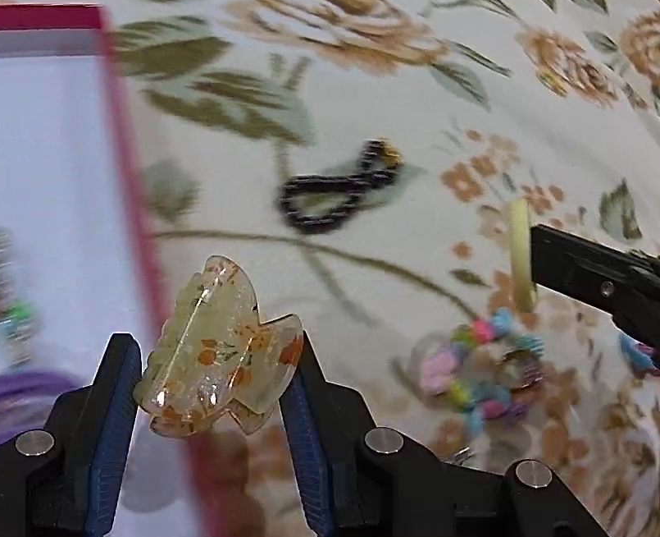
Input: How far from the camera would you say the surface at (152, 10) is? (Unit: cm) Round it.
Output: 26 centimeters.
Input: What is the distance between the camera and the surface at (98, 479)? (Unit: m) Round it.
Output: The depth is 0.07 meters.
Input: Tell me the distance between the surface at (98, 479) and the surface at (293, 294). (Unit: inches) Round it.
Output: The distance is about 5 inches.
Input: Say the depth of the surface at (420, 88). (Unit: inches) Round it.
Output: Around 12 inches.
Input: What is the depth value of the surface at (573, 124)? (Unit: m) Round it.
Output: Its depth is about 0.38 meters.
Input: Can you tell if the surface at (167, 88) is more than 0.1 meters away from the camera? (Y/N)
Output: Y
